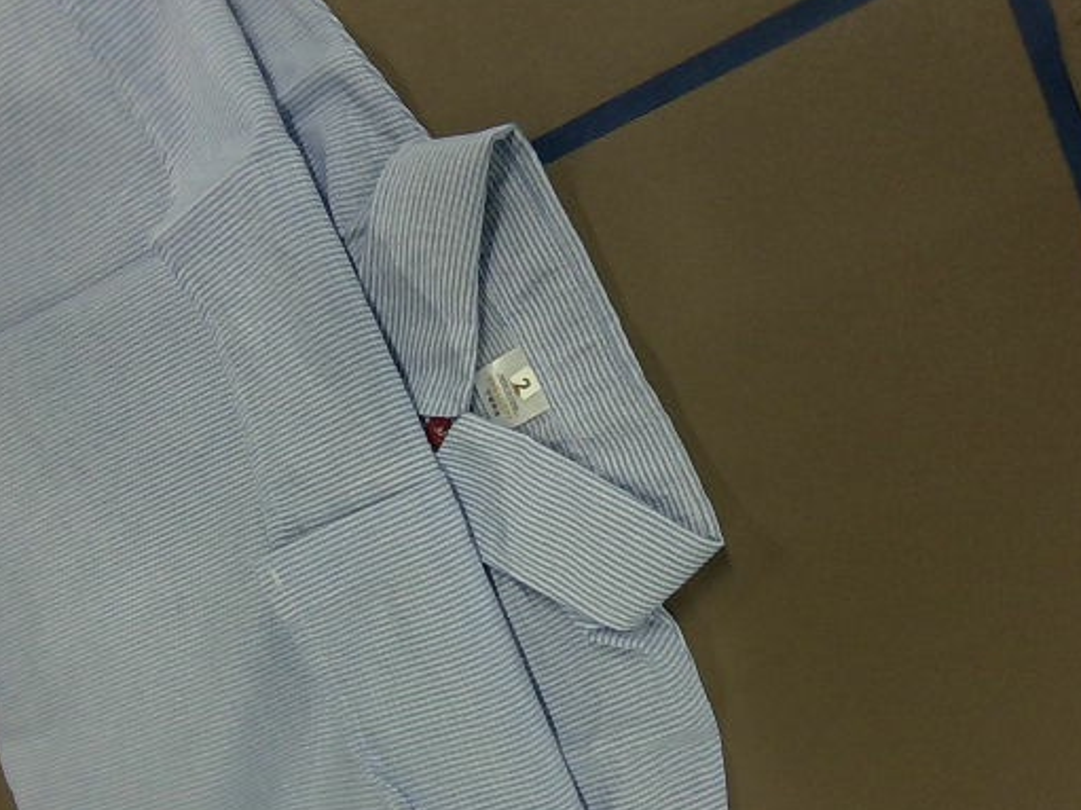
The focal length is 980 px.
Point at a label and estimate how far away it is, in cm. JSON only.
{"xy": [508, 388], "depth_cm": 33.6}
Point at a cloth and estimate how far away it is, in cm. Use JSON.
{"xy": [343, 698], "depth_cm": 37.2}
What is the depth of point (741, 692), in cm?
34.1
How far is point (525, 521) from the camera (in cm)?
33.6
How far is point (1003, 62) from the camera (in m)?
0.29
